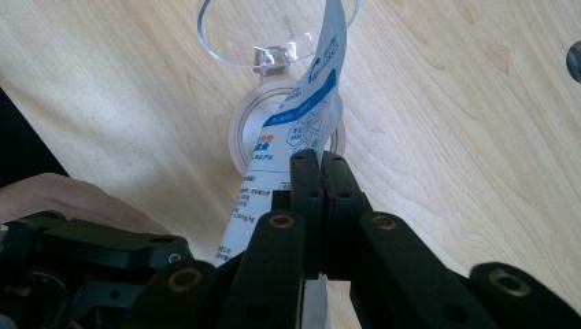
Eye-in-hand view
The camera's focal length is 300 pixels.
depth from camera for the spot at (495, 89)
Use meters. Roughly 0.320 meters.
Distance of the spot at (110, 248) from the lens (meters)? That's 0.114 meters.
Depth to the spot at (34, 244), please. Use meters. Its depth is about 0.107 meters.
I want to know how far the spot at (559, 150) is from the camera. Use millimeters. Around 330 millimeters.
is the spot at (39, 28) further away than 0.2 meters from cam Yes
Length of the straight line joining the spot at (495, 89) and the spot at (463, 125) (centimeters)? It comes to 5.5 centimeters.
